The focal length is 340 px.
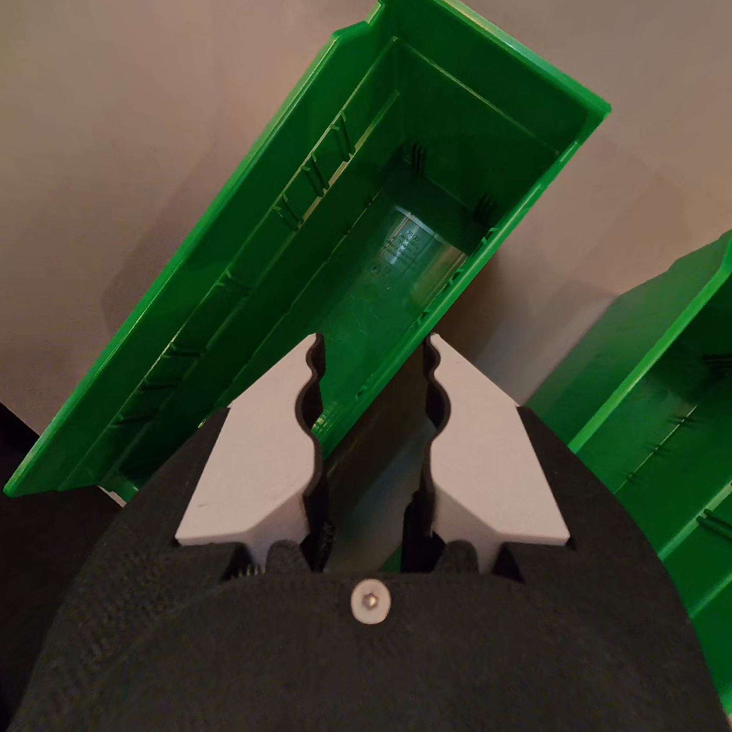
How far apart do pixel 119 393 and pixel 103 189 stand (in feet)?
0.65

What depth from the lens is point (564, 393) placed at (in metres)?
0.17

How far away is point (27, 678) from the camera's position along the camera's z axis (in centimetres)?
27.5

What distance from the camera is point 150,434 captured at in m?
0.20

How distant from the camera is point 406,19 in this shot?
0.468 feet

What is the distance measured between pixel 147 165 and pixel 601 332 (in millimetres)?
335

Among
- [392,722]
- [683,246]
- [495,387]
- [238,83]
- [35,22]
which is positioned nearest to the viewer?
[392,722]

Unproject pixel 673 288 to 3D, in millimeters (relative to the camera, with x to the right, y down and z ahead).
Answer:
(132, -33, 140)

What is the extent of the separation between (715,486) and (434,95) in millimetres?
237

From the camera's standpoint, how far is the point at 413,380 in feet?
0.76

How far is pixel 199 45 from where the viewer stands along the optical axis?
254 millimetres

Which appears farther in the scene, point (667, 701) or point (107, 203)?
point (107, 203)

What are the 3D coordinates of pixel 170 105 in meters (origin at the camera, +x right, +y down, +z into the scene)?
(-0.145, -0.194, 0.258)

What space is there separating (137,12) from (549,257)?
353mm

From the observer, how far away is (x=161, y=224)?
259 mm

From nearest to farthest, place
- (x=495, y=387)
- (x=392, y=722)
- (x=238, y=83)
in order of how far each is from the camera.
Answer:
1. (x=392, y=722)
2. (x=495, y=387)
3. (x=238, y=83)

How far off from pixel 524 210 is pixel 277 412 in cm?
11.4

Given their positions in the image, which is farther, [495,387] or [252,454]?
[495,387]

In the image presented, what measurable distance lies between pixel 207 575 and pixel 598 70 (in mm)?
326

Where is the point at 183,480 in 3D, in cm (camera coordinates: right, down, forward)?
(-3.9, 2.5, 7.2)

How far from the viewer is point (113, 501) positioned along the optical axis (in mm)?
275

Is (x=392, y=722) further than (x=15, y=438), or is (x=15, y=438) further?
(x=15, y=438)

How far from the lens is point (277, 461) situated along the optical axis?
0.08m
